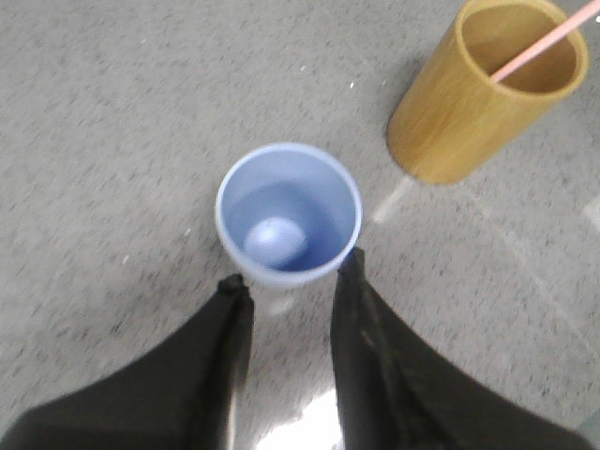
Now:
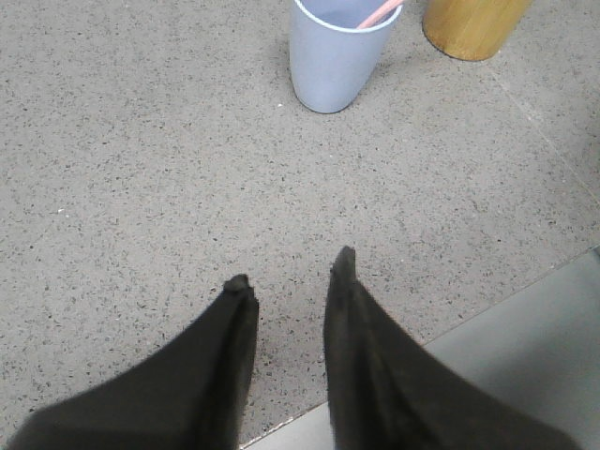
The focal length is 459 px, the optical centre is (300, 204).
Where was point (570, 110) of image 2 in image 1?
[560, 234]
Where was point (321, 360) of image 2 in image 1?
out of view
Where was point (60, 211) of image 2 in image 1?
out of view
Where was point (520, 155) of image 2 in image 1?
[508, 307]
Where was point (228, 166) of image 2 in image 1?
hidden
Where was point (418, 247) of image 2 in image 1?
out of view
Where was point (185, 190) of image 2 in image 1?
hidden
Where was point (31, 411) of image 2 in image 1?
out of view
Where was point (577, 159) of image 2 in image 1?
[571, 302]
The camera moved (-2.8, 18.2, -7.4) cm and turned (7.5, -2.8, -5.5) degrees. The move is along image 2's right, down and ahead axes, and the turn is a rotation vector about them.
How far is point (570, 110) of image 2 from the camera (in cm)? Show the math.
Same point in image 1: (560, 234)
Lens distortion: small
Corrected for the turn = (560, 234) rotated by (-7.5, 2.8, 5.5) degrees = (589, 324)
Disparity in y = 324 − 110 = 214 px
Pixels from centre = 324 − 204 = 120 px
Depth = (focal length × move down − pixels from centre × move ahead) ÷ disparity = (459 × 18.2 − 120 × (-7.4)) ÷ 214 = (8353.8 − (-888)) ÷ 214 = 9241.8 ÷ 214 = 43.2 cm
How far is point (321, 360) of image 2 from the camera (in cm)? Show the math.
Same point in image 1: out of view, so can't triangulate
Estimated depth ≈ 31.0 cm
